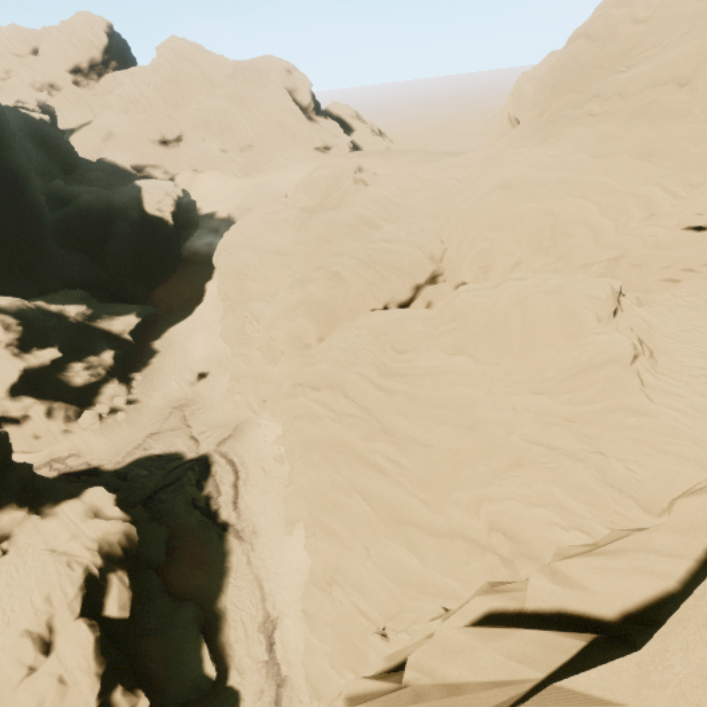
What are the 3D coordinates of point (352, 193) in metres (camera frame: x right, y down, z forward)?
(-0.11, -13.39, 35.63)

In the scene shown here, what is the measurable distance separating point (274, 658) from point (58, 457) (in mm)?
25047

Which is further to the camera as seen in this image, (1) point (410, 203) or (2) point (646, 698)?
(1) point (410, 203)

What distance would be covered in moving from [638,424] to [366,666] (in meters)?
12.5

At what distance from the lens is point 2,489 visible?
21915 mm

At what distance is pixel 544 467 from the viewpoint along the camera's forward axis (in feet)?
45.8

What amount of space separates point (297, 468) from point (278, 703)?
425 inches

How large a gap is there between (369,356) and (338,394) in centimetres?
271

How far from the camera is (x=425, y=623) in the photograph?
996 cm

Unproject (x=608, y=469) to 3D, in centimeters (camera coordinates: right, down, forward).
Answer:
(768, 349, 1290)

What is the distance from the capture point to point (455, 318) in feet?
69.5

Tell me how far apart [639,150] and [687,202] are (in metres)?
3.77

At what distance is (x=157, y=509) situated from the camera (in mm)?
29132

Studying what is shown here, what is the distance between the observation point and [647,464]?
506 inches

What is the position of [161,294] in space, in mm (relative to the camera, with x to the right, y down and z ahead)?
(-25243, -7743, 55960)

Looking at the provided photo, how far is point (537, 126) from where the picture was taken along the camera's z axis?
26.8 m

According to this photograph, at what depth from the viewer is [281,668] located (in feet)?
67.2

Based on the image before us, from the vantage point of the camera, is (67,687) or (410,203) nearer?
(67,687)

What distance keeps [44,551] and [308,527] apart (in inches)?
504

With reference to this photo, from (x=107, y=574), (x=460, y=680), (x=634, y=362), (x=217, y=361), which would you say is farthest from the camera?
(x=217, y=361)

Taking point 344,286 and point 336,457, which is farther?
point 344,286

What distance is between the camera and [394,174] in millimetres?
39327

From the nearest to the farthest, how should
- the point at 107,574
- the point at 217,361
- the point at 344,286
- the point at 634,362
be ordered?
the point at 634,362
the point at 107,574
the point at 344,286
the point at 217,361
